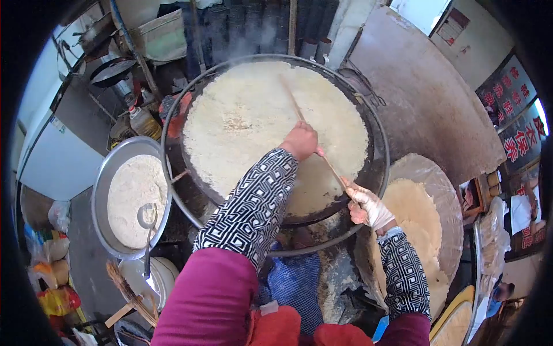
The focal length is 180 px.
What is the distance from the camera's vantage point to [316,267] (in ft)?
1.69

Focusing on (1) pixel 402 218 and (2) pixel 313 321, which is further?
(1) pixel 402 218

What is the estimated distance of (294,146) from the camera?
0.40m

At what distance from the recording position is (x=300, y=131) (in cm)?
43.1

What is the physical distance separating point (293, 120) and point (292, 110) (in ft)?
0.13

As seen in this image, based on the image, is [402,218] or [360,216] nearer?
[360,216]

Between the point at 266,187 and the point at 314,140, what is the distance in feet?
0.68

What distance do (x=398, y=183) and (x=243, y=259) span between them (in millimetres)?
838

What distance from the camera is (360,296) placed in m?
0.77

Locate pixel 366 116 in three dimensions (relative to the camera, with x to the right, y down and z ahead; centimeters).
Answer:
(32.3, -24.1, 59.4)

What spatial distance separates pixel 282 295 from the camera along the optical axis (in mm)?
416

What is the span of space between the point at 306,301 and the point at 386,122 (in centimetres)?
111.7

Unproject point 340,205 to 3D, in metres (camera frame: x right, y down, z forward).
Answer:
(0.161, 0.071, 0.468)

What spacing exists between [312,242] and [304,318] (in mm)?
565

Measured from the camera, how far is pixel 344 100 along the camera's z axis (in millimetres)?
584

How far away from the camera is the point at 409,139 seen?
889 millimetres

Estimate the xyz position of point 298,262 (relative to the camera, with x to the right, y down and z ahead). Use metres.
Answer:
(0.050, 0.244, 0.486)

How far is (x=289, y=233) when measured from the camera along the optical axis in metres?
0.91

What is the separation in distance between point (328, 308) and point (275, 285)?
63.0 cm

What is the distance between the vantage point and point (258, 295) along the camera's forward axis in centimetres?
50.3
